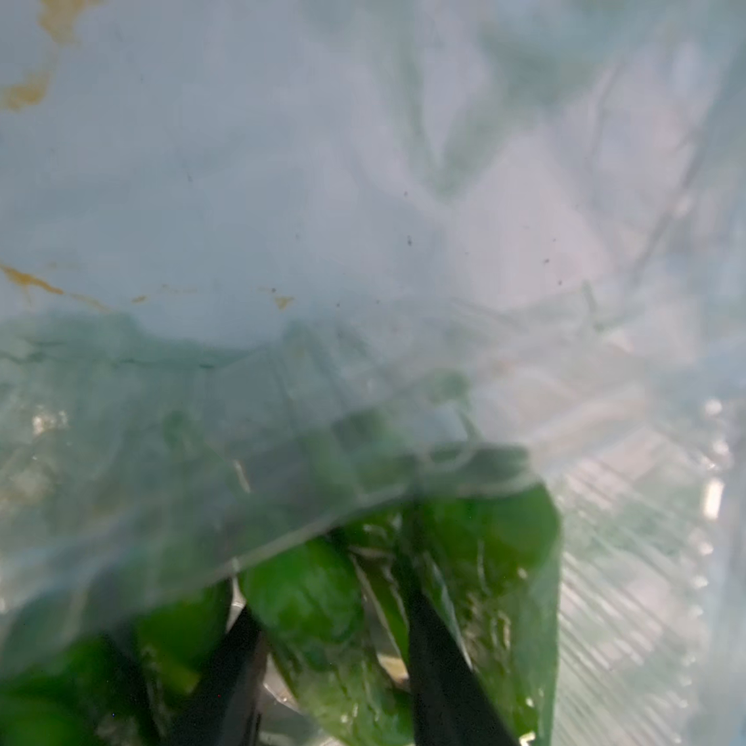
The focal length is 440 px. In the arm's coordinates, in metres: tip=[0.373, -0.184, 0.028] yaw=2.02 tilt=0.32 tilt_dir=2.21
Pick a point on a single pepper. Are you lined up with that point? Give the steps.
Single pepper: at (301, 607)
Going straight down, the gripper lands at: (326, 622)
Error right in the picture ≈ -0.007 m
Error up in the picture ≈ 0.016 m
Picture right, in the arm's axes = (cos(yaw), sin(yaw)) = (cos(2.02), sin(2.02)) = (-0.434, 0.901)
Picture up, in the arm's axes = (-sin(yaw), cos(yaw)) = (-0.901, -0.434)
Move = error right · picture right + error up · picture up = -0.007 · (-0.434, 0.901) + 0.016 · (-0.901, -0.434) = (-0.011, -0.013) m
Target = tip + move = (0.373, -0.184) + (-0.011, -0.013) = (0.362, -0.197) m
Length of the move = √((-0.011)² + (-0.013)²) = 0.017 m
Lined up (within 0.02 m)? 0.017 < 0.02, so yes
